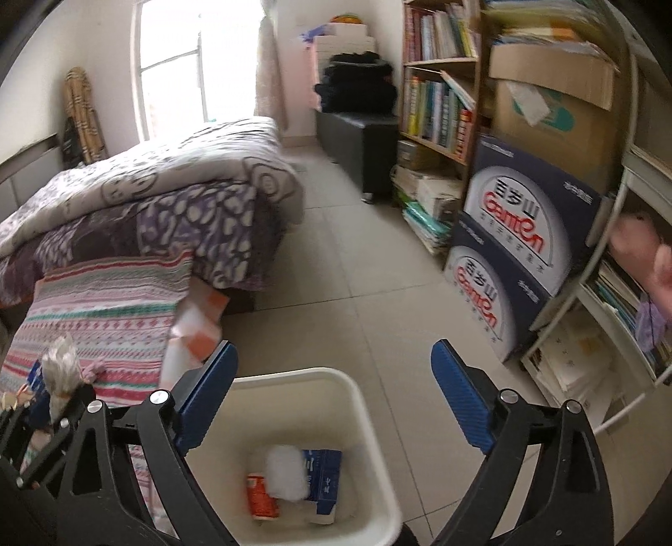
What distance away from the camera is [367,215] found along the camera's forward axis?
1138 mm

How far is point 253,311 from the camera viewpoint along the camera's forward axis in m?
0.71

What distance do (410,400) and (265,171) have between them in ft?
2.03

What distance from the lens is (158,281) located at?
1.349 feet

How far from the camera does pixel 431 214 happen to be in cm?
78.9

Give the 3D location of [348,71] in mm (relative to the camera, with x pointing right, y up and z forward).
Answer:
(79, 1297, 1278)

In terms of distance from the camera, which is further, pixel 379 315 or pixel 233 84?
pixel 233 84

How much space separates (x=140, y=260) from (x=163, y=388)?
1.129 feet

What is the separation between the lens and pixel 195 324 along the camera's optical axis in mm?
366

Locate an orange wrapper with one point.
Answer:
(261, 495)

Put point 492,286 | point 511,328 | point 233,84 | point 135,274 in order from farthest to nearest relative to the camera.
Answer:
1. point 233,84
2. point 492,286
3. point 511,328
4. point 135,274

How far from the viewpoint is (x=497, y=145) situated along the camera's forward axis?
1.540 feet

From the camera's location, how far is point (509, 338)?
1.710 ft

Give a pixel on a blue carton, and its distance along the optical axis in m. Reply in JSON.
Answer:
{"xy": [323, 482], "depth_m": 0.335}

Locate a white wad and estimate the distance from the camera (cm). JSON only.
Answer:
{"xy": [288, 470], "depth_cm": 32.8}

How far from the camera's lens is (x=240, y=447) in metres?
0.36

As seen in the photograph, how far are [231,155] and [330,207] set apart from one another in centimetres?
70.7

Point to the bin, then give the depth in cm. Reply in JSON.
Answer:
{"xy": [308, 413], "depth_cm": 31.8}

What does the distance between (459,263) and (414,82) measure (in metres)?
0.72

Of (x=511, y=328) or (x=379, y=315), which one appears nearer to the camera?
(x=511, y=328)

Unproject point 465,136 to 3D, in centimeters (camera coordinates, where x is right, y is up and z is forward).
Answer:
(36.2, 38.8, 58.9)
